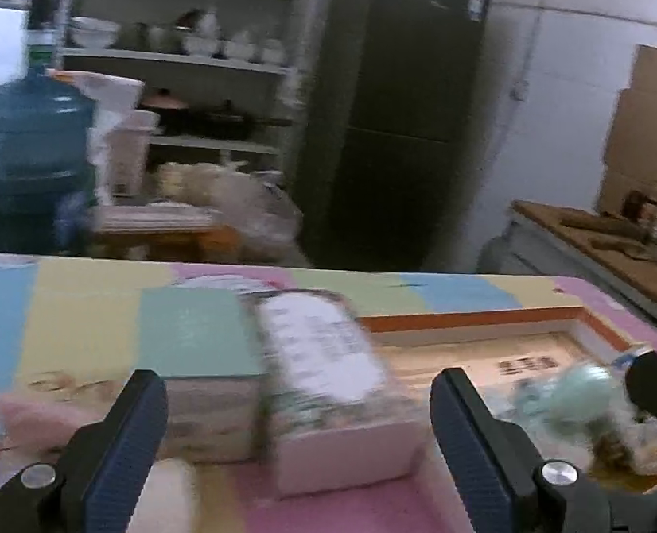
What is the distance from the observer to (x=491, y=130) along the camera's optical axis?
2.137m

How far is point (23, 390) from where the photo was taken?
265 mm

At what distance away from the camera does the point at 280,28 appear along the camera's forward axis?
6.725 feet

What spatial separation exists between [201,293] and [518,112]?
6.710 ft

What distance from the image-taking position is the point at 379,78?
73.38 inches

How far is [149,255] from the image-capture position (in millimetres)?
1001

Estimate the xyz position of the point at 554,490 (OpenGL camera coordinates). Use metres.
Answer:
(0.039, -0.038, -0.071)

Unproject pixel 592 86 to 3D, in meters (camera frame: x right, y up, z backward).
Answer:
(1.042, 0.692, -1.619)

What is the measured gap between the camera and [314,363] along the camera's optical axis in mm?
271

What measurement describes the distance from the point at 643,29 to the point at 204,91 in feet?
6.086

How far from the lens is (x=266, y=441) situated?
253 millimetres

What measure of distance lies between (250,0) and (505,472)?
88.75 inches

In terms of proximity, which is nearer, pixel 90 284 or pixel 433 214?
pixel 90 284

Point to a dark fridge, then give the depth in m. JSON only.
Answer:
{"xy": [395, 116], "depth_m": 1.961}

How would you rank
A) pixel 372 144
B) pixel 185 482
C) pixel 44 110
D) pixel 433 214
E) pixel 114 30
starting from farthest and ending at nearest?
1. pixel 433 214
2. pixel 372 144
3. pixel 114 30
4. pixel 44 110
5. pixel 185 482

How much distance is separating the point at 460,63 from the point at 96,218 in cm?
163.6

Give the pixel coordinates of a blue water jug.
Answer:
(29,164)

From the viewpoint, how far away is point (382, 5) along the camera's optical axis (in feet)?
5.655

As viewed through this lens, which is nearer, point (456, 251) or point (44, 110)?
point (44, 110)
